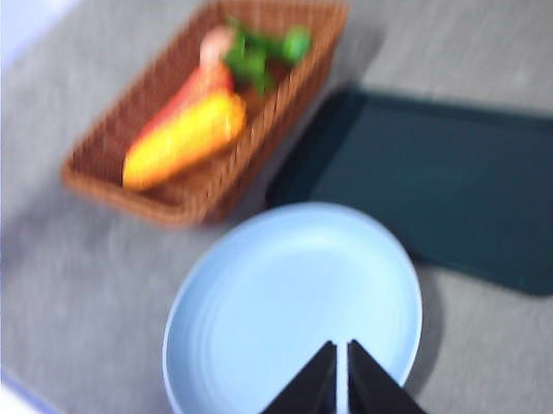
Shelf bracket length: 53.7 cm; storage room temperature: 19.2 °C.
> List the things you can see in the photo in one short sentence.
There is a pale blue plate, a dark tray, and a brown basket with vegetable-like items on a grey surface, plus part of a black gripper.
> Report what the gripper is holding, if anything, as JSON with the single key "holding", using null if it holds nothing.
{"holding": null}
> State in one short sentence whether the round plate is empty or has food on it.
The plate has no food on it.
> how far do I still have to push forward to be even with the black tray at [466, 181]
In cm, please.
The forward offset of the black tray at [466, 181] from the gripper's fingertips along the gripper's pointing direction is 26.3 cm.
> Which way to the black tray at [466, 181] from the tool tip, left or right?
To grasp the black tray at [466, 181], the jaws have to slide right.
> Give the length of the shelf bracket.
53.7 cm
